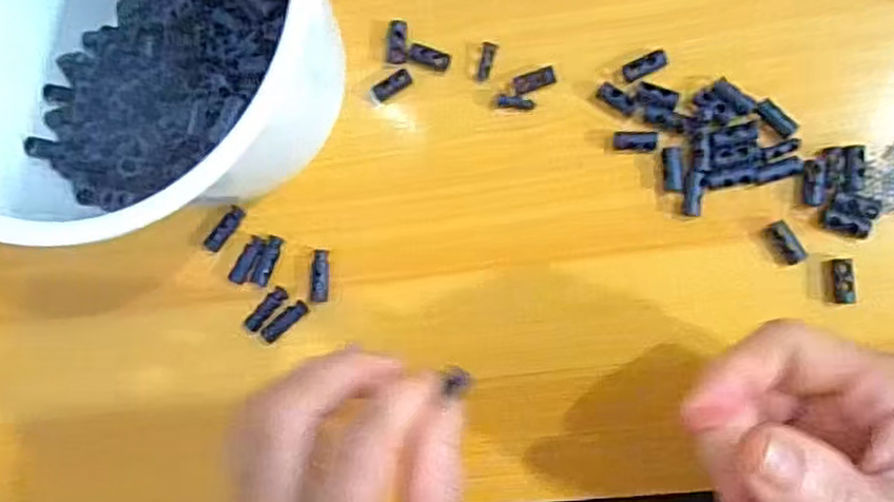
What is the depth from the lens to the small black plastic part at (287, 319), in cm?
32.5
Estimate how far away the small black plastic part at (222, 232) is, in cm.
33.1
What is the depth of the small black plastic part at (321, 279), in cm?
32.2
